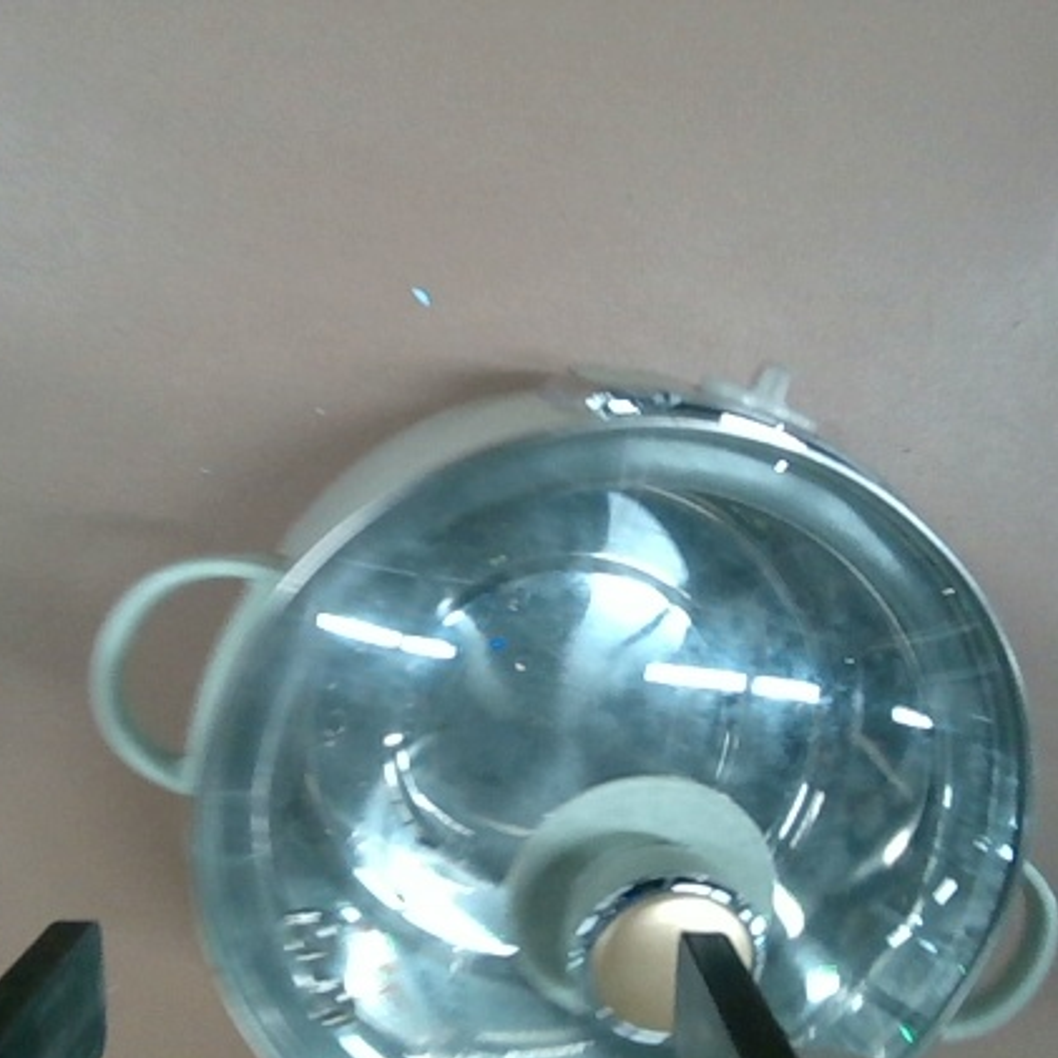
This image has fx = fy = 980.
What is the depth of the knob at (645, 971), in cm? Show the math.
True size ≈ 3.6 cm
Endpoints: (604, 1008), (721, 905)
Size in pixels = sqrt((721 - 604)^2 + (1008 - 905)^2) = 156 px
Distance = focal length * true size / size in pixels = 980 * 3.6 / 156 = 22.6 cm
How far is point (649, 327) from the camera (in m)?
0.37
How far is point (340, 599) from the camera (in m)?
0.26
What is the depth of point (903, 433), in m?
0.39
